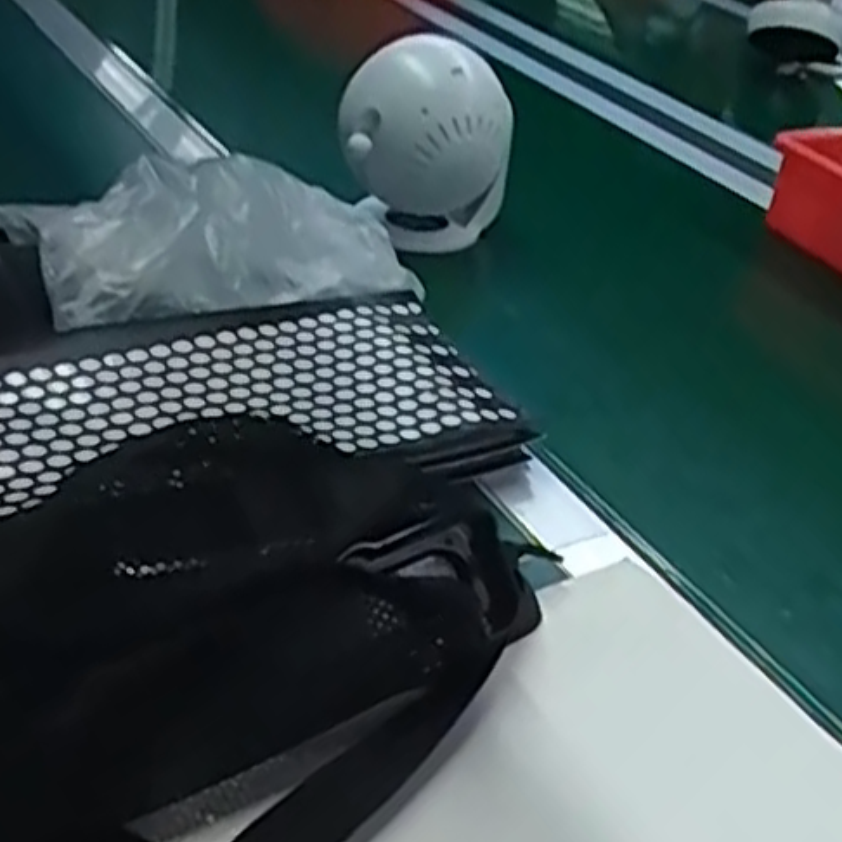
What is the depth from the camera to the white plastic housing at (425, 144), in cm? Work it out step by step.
Edges: (425, 33), (425, 254)
True size across the line of sight: about 15.5 cm
Apparent size = 254 - 33 = 221 px
Focal length: about 1080 px
Depth = focal length * true size / apparent size = 1080 * 15.5 / 221 = 75.7 cm
